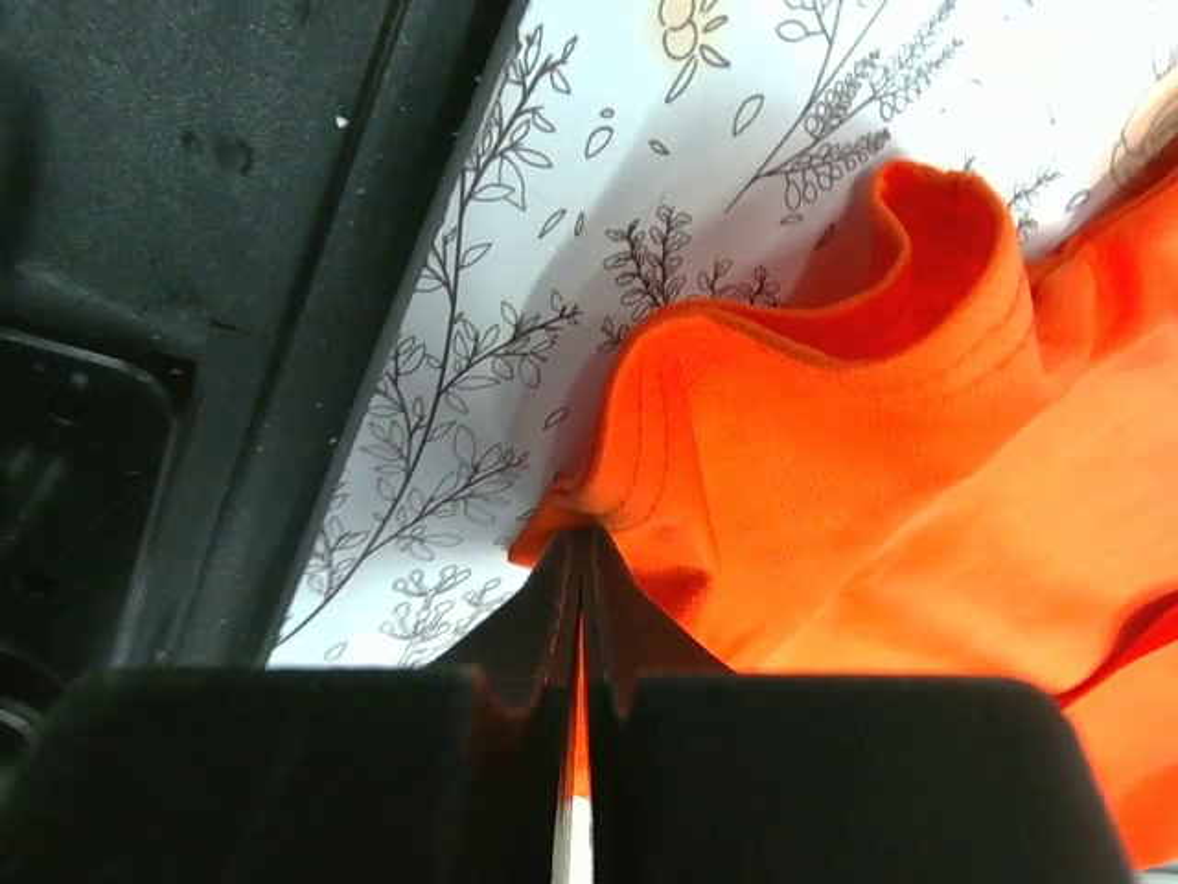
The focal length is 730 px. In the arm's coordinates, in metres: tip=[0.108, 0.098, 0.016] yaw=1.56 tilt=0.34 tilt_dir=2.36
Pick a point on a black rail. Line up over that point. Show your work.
Black rail: at (183, 277)
Spot straight below the gripper: (576, 523)
Offset right in the picture ≈ -0.060 m
Offset up in the picture ≈ 0.060 m
Picture right, in the arm's axes = (cos(yaw), sin(yaw)) = (cos(1.56), sin(1.56)) = (0.011, 1.000)
Picture up, in the arm's axes = (-sin(yaw), cos(yaw)) = (-1.000, 0.011)
Move = offset right × picture right + offset up × picture up = -0.060 × (0.011, 1.000) + 0.060 × (-1.000, 0.011) = (-0.061, -0.059) m
Goal = tip + move = (0.108, 0.098) + (-0.061, -0.059) = (0.047, 0.039) m
Distance to move = √((-0.061)² + (-0.059)²) = 0.085 m
Lined up already (within 0.02 m)? 0.085 ≥ 0.02, so no
